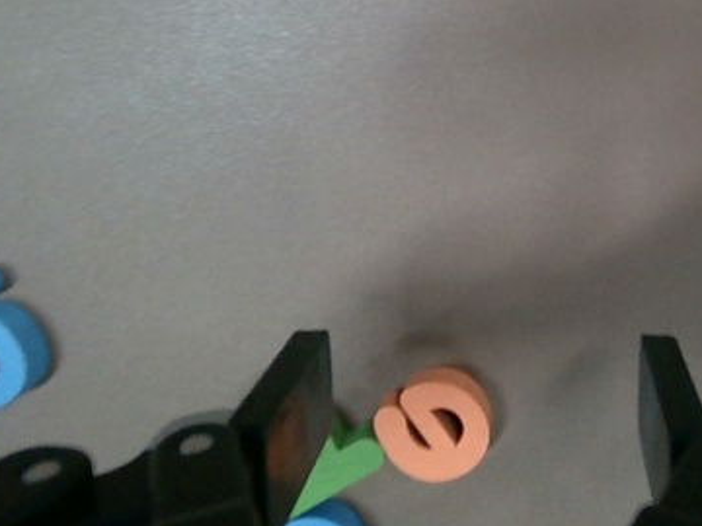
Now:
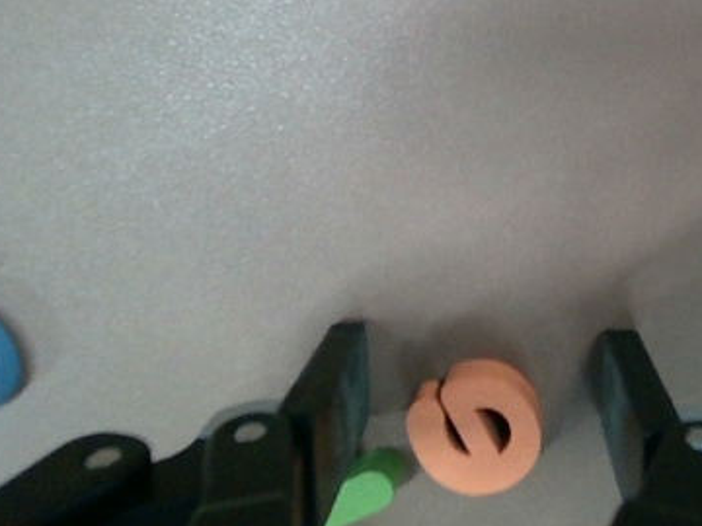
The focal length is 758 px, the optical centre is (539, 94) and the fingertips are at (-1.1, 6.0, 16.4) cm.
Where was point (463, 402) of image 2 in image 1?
[421, 405]
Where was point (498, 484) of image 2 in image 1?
[455, 471]
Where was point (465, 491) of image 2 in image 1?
[426, 478]
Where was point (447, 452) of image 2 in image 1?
[409, 446]
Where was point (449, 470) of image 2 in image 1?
[412, 461]
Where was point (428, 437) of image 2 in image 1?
[392, 434]
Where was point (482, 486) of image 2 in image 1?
[442, 472]
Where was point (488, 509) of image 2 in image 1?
[449, 491]
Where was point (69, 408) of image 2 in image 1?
[91, 393]
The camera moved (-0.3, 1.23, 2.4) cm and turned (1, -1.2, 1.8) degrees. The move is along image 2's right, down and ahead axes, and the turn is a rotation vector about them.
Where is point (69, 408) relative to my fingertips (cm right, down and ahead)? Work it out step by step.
In image 1: (91, 393)
Lens distortion: small
Without the rotation = (91, 393) rotated by (-1, 1.2, -1.8) degrees = (119, 418)
Disparity in x = 119 - 69 = 50 px
Pixels from centre = 119 - 539 = -420 px
Depth = (focal length · move right - pixels from centre · move ahead) / disparity = (758 · (-0.3) - (-420) · 2.4) / 50 = (-227.4 - (-1008)) / 50 = 780.6 / 50 = 15.6 cm
Right of the camera ≈ -9.8 cm
Down from the camera ≈ 6.6 cm
From the fingertips = (right, down, depth) - fingertips = (-9.8, 6.6, 15.6) - (-1.1, 6.0, 16.4) = (-8.7, 0.6, -0.8) cm
Between the fingers? no
